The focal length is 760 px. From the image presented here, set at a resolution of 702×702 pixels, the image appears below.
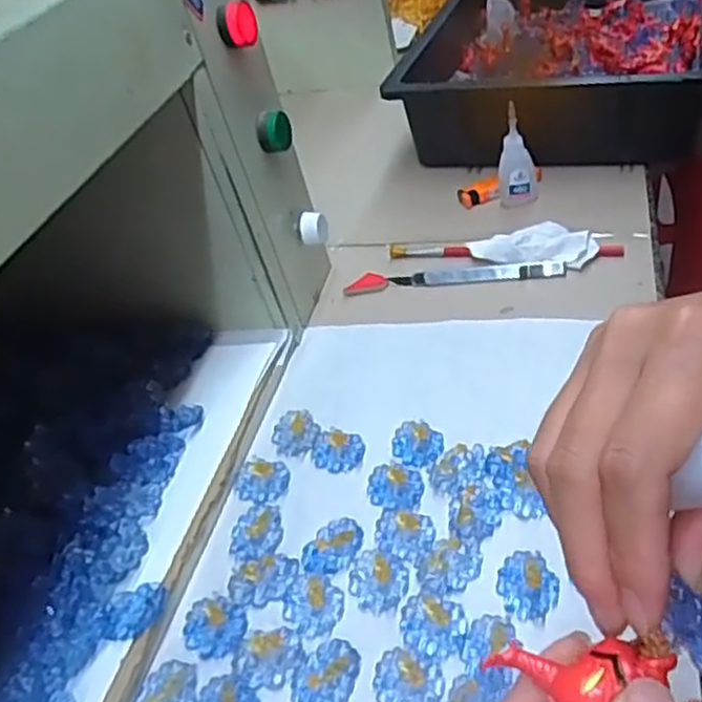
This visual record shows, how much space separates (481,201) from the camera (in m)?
0.692

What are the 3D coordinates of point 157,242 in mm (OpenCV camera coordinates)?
(-127, -74, 542)

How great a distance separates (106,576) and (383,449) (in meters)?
0.171

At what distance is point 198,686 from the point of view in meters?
0.396

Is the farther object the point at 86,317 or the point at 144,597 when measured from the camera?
the point at 86,317

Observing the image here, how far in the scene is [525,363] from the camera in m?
0.507

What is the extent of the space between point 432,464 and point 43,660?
0.223 m

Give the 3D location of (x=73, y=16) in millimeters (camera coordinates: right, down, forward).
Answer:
(-121, -151, 363)

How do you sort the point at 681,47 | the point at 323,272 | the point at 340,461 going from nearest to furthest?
the point at 340,461 → the point at 323,272 → the point at 681,47

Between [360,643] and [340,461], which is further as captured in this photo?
[340,461]

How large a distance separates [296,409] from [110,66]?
0.241 metres

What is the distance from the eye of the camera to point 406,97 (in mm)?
707

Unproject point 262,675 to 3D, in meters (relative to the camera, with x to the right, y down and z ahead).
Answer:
(-0.042, 0.162, 0.392)

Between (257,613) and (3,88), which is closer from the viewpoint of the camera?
(3,88)

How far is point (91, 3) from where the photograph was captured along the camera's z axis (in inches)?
14.71

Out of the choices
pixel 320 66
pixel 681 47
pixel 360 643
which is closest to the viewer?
pixel 360 643

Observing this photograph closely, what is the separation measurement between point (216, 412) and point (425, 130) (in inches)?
14.22

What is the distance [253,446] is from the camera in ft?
1.681

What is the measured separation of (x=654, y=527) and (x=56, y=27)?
32.3 cm

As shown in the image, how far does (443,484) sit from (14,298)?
1.064 ft

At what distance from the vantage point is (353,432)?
1.651 ft

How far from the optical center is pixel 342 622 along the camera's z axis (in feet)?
1.325

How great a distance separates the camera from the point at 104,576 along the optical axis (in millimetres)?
429
